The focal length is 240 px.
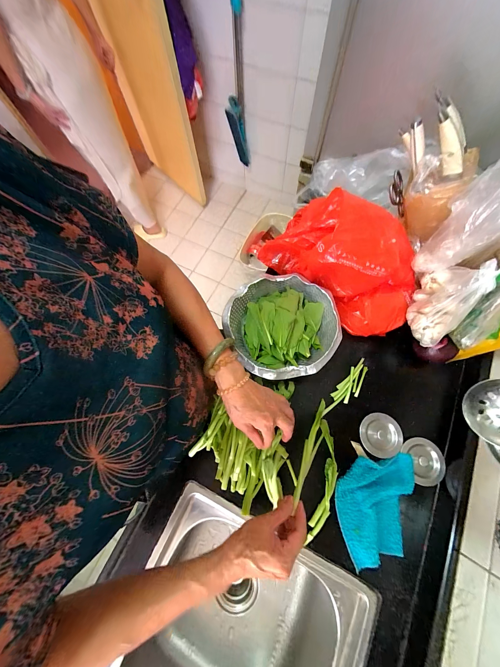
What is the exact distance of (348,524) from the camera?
46.6cm

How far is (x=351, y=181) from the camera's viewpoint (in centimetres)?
58.8

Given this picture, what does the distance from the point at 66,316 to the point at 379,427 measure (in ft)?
1.920

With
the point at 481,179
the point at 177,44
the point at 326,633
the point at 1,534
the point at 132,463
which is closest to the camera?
the point at 1,534

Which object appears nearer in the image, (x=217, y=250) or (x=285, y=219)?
(x=285, y=219)

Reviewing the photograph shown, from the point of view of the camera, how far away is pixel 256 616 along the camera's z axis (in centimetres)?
60.0

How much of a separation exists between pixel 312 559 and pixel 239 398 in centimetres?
37.4

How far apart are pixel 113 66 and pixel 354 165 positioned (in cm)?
181.1

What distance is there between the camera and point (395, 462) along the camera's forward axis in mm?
492

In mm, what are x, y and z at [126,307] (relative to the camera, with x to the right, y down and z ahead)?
(-118, -25, 228)

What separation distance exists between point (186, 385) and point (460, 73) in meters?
0.820

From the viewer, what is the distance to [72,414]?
0.186 metres

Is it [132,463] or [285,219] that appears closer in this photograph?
[132,463]

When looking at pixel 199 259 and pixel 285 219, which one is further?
pixel 199 259

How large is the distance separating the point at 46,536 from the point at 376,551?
53.5 cm

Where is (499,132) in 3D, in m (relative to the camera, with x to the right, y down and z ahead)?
(0.607, -0.488, 0.577)

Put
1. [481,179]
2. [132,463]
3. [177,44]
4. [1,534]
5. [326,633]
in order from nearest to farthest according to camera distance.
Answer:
[1,534] < [132,463] < [481,179] < [326,633] < [177,44]

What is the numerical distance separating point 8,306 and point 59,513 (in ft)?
0.489

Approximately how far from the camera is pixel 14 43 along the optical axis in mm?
1010

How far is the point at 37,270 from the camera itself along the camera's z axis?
0.170 metres

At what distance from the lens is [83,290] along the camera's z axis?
19.6cm

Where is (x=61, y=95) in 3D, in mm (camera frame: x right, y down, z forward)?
(-924, -1165, 1161)

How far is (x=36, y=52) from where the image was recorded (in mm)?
1042
